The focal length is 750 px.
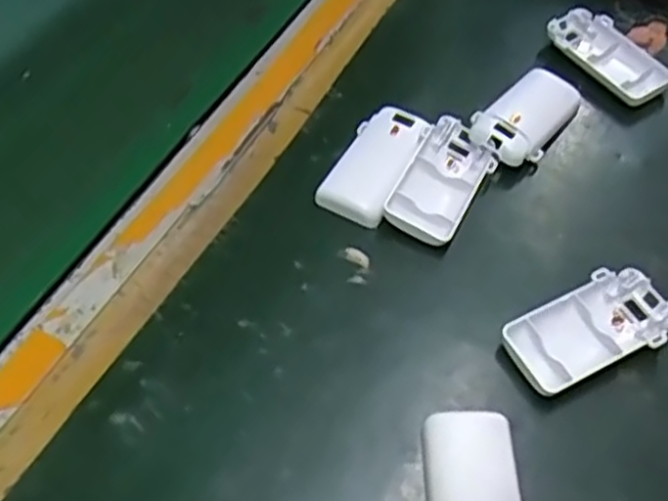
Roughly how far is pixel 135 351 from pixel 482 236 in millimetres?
212

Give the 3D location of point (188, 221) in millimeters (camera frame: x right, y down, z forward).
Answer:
(-87, -17, 449)

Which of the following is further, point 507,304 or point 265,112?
point 265,112

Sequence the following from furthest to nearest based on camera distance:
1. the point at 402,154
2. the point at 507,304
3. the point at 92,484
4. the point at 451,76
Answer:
the point at 451,76
the point at 402,154
the point at 507,304
the point at 92,484

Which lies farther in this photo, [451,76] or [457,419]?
[451,76]

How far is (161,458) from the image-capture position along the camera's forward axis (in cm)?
36.7

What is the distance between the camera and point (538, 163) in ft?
1.635

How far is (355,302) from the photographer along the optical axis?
429 millimetres

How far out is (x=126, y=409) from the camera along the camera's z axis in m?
0.382

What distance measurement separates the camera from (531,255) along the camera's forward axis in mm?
449

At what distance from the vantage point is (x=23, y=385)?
0.387 meters

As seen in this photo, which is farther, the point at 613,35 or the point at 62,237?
the point at 613,35

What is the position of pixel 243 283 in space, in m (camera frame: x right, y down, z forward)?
(-0.052, 0.019, 0.432)

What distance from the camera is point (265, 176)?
482 mm

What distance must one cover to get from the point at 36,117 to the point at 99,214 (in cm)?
8.4

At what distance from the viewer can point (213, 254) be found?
0.444m

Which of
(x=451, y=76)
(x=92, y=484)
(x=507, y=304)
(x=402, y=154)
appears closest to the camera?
(x=92, y=484)

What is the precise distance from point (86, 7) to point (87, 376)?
0.333 metres

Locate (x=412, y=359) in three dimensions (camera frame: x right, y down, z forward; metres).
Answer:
(0.043, 0.060, 0.407)

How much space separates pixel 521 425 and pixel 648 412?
71 mm

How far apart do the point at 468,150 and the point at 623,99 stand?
0.135m

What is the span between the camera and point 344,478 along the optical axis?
0.364 metres
